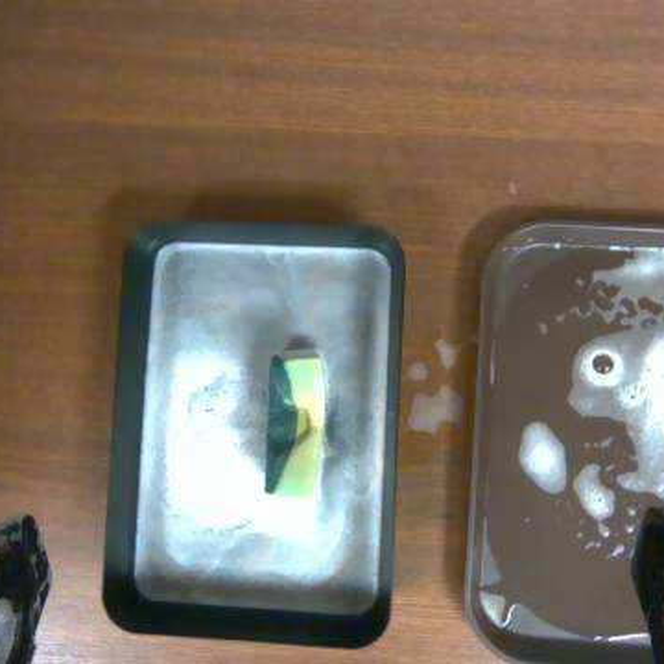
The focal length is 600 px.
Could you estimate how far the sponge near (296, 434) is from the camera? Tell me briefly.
The depth is 15.0 inches.
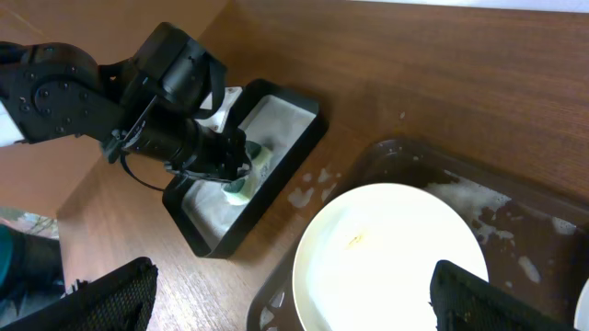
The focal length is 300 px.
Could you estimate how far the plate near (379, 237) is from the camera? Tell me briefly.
The depth is 12.7 inches.
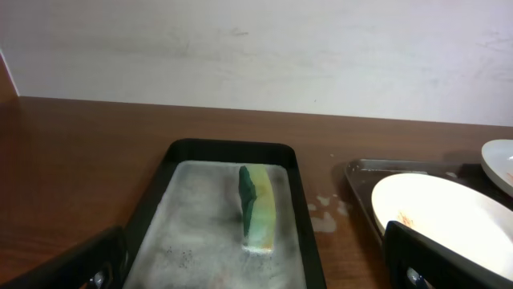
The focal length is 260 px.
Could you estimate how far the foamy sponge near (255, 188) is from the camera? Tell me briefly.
The depth is 11.7 inches.
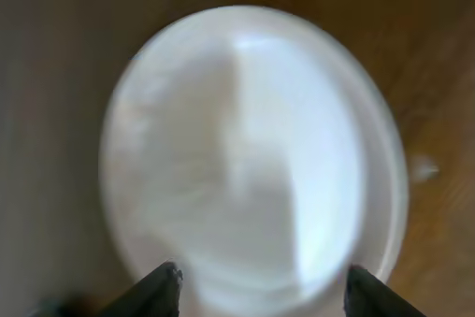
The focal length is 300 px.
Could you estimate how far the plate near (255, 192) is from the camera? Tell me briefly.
The depth is 7.0 inches.
